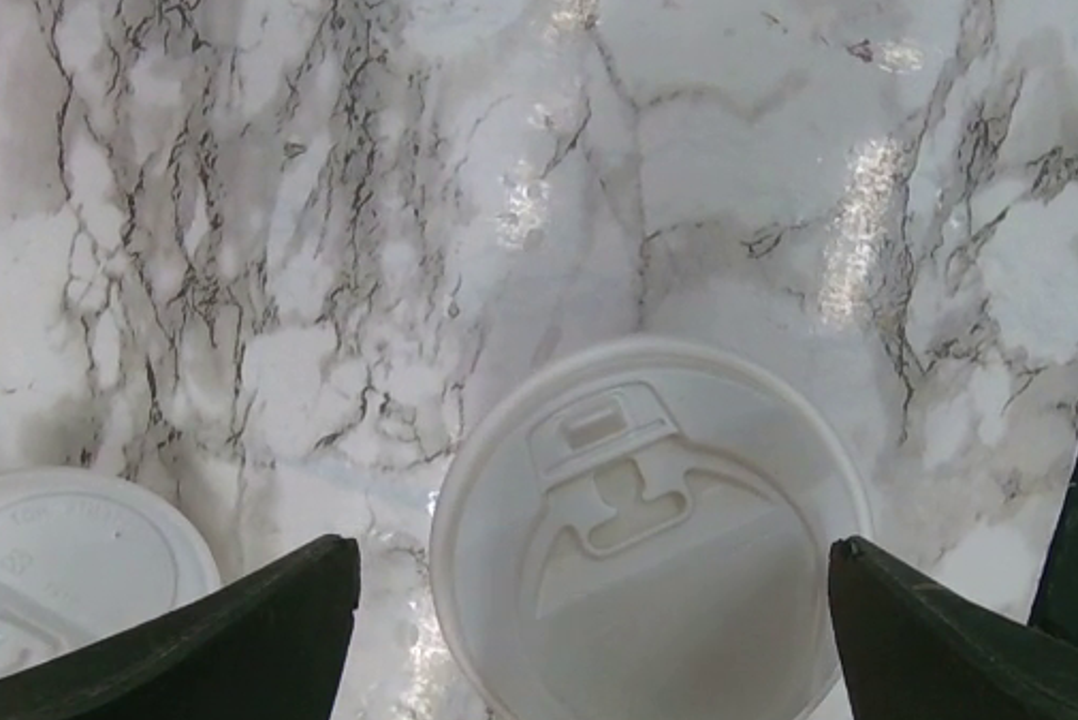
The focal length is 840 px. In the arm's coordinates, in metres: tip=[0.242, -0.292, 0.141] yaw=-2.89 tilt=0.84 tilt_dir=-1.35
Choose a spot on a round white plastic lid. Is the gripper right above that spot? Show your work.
Round white plastic lid: pixel (643, 513)
Where the gripper would land: (591, 547)
Offset right in the picture ≈ 0.010 m
Offset up in the picture ≈ 0.007 m
Picture right, in the arm's axes = (cos(yaw), sin(yaw)) = (cos(-2.89), sin(-2.89)) = (-0.969, -0.249)
Picture up, in the arm's axes = (-sin(yaw), cos(yaw)) = (0.249, -0.969)
Move = offset right × picture right + offset up × picture up = 0.010 × (-0.969, -0.249) + 0.007 × (0.249, -0.969) = (-0.008, -0.009) m
Goal = tip + move = (0.242, -0.292) + (-0.008, -0.009) = (0.234, -0.301) m
Length of the move = √((-0.008)² + (-0.009)²) = 0.012 m
Lined up (within 0.02 m)? 0.012 < 0.02, so yes
